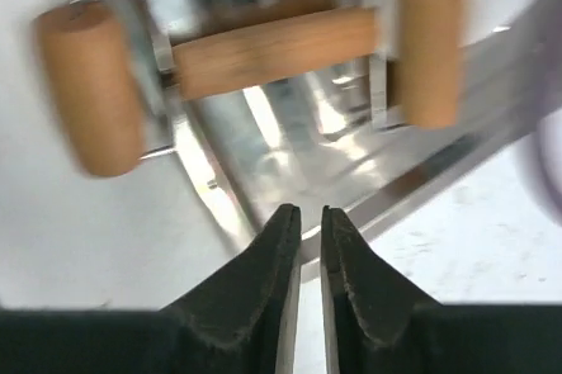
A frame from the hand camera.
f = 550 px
Q: Looking at the wooden roller at <274, 50>, how wide is it (inches)? No need to be exact.
A: Just about 1 inch.
Q: Please tell me the depth of the wooden roller at <274, 50> as seen from the camera. (in inches) No need to be exact.
A: Depth: 9 inches.
